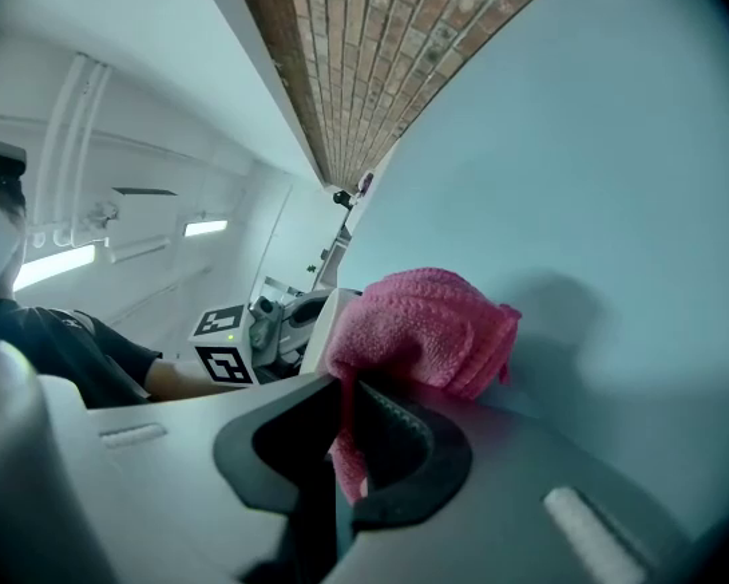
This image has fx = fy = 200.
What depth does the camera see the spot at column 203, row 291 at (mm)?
It's 4270 mm away.
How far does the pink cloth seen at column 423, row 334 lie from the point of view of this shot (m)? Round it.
That's 0.09 m.
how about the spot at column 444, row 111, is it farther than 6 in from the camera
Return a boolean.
True
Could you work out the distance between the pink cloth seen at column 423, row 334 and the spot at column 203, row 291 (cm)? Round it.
Around 583 cm.
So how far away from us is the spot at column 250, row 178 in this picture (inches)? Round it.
Close to 158 in.
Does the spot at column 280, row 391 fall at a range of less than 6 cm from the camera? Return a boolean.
False
